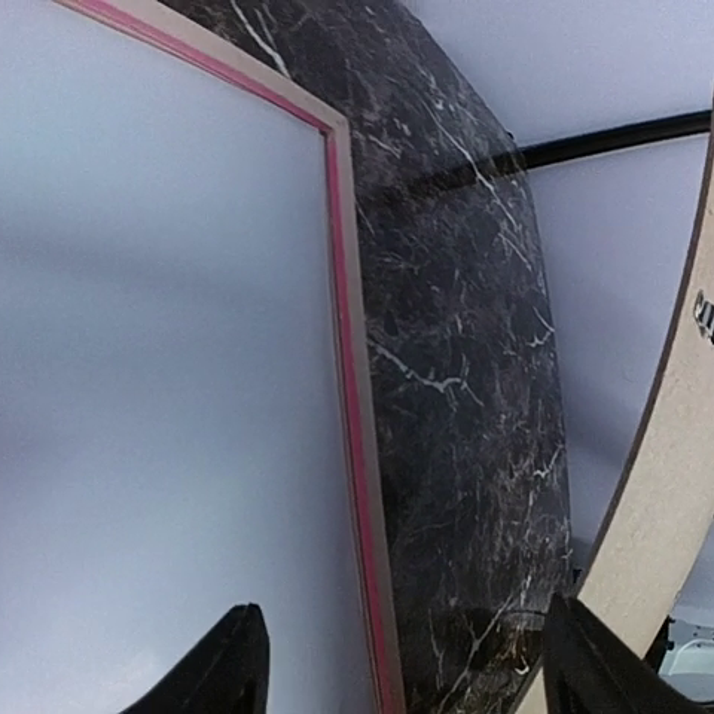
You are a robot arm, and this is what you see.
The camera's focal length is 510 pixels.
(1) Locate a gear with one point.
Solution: I can't find the gear in this picture.
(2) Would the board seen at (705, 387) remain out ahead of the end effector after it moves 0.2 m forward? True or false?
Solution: False
